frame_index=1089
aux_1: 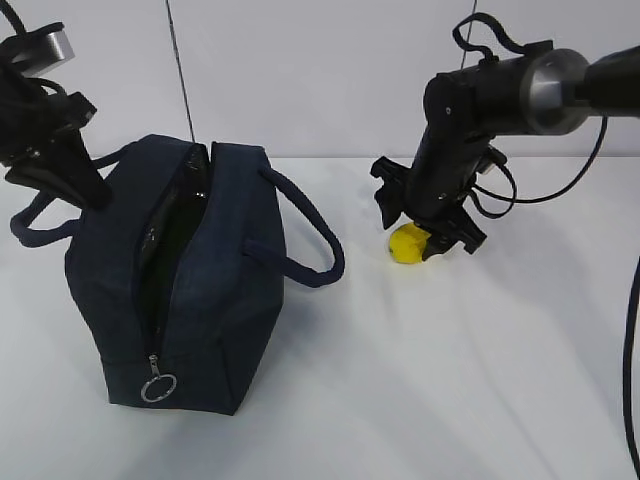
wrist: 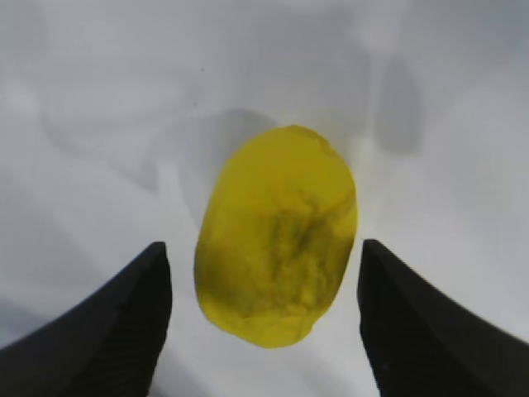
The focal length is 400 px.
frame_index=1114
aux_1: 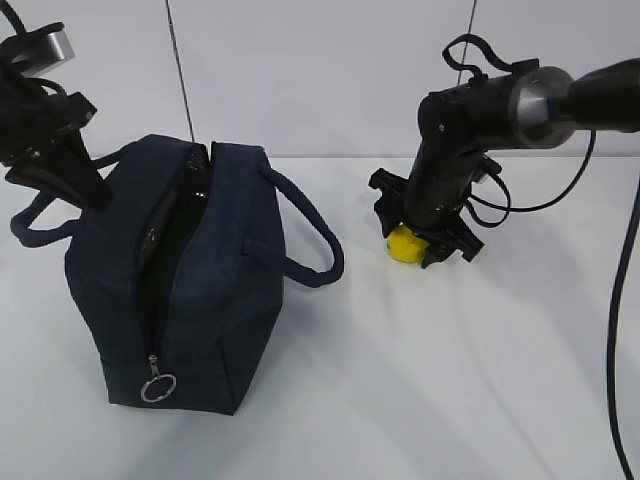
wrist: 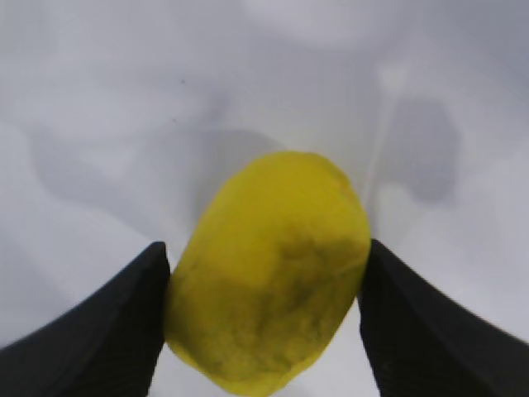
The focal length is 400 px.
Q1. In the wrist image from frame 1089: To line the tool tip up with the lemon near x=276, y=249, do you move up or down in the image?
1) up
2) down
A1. 1) up

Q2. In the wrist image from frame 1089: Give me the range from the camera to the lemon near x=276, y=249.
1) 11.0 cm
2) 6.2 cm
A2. 1) 11.0 cm

